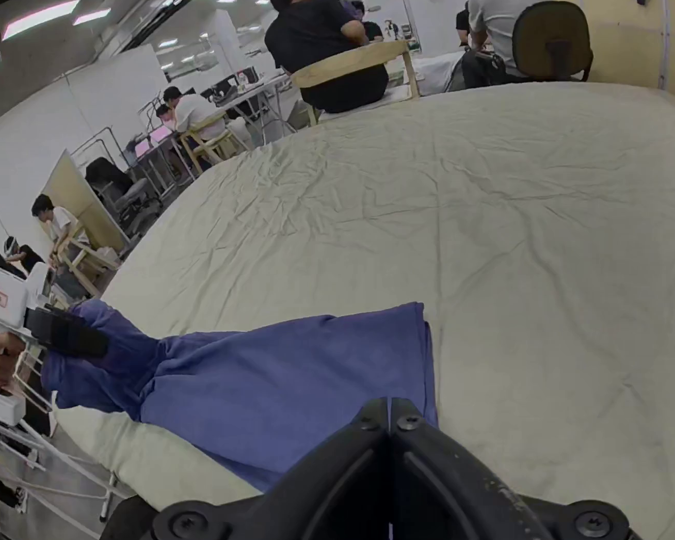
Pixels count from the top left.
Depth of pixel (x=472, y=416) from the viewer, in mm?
191 mm
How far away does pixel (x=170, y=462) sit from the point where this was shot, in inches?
10.7 in
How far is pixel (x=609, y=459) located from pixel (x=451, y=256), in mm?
261 mm
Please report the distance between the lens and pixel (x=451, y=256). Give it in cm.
31.7 cm
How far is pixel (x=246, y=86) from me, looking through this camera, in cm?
161.4 cm
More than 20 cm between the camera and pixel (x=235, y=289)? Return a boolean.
true
